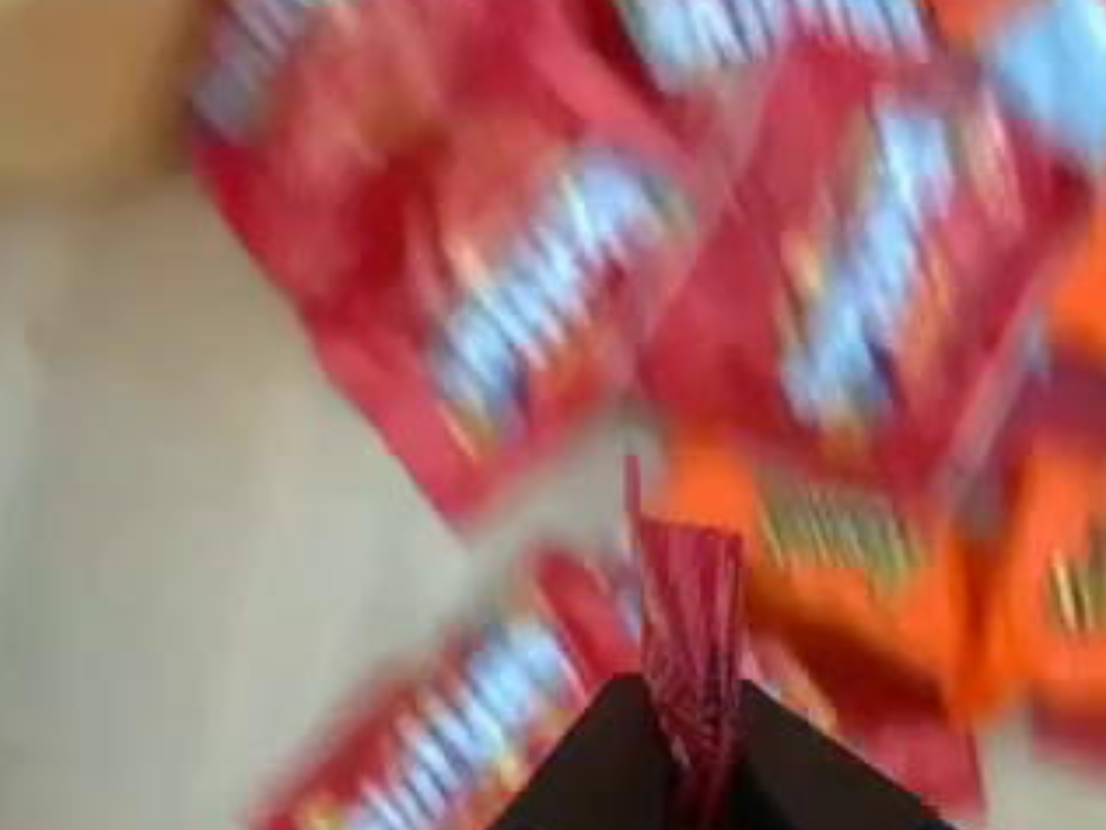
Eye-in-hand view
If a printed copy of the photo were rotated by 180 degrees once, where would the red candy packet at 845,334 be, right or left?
left
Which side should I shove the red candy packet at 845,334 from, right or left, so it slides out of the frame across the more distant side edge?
right
